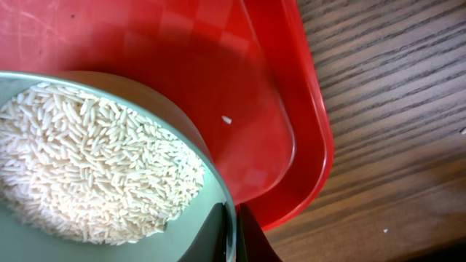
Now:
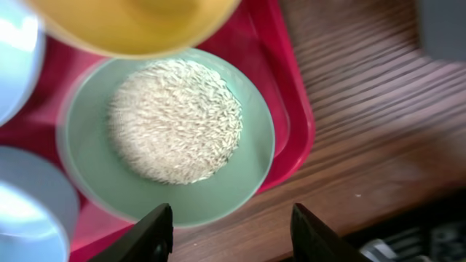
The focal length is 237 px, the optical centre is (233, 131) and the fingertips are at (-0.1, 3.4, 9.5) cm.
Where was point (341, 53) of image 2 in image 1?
[382, 34]
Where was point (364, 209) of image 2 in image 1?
[391, 246]
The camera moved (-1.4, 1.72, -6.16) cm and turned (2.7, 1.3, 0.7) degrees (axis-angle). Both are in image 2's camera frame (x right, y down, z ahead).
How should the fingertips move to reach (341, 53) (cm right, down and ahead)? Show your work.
Same point in image 1: (382, 34)
Lens distortion: small
With the camera's turn undone = (382, 34) rotated by (-2.7, -1.3, -0.7) degrees = (371, 46)
Parallax in x = 371 - 341 = 30 px
Pixels from centre = 371 - 233 = 138 px
Depth = (focal length * move right - pixels from centre * move ahead) / parallax = (237 * (-1.4) - 138 * (-6.16)) / 30 = (-331.8 - (-850.08)) / 30 = 518.28 / 30 = 17.3 cm
Right of the camera: about 8.0 cm
Down from the camera: about -5.8 cm
Offset = (right, down, depth) - fingertips = (8.0, -5.8, 17.3) - (-0.1, 3.4, 9.5) = (8.1, -9.2, 7.8) cm
If I closed now, would that point be between the fingertips? no
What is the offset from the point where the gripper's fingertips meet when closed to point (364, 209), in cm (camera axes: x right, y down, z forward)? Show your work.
Same point in image 1: (391, 246)
Lens distortion: small
With the camera's turn undone = (391, 246) rotated by (-2.7, -1.3, -0.7) degrees = (388, 256)
Parallax in y = 256 - 209 = 47 px
Pixels from centre = 256 - 131 = 125 px
Depth = (focal length * move down - pixels from centre * move ahead) / parallax = (237 * 1.72 - 125 * (-6.16)) / 47 = (407.64 - (-770)) / 47 = 1177.64 / 47 = 25.1 cm
Right of the camera: about 14.0 cm
Down from the camera: about 8.4 cm
Offset = (right, down, depth) - fingertips = (14.0, 8.4, 25.1) - (-0.1, 3.4, 9.5) = (14.1, 5.0, 15.6) cm
If I closed now, would that point be between the fingertips? no
